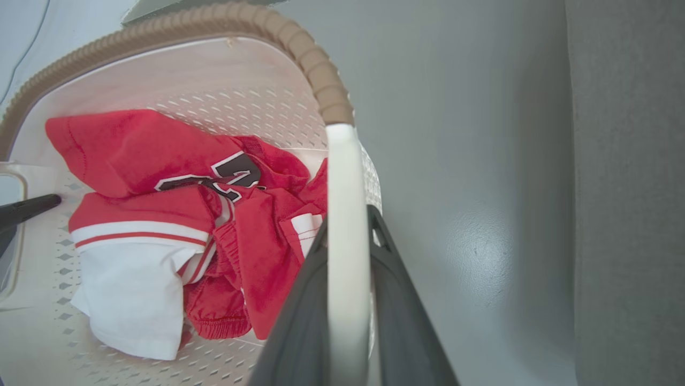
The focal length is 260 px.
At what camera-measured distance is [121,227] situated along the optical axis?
0.185 metres
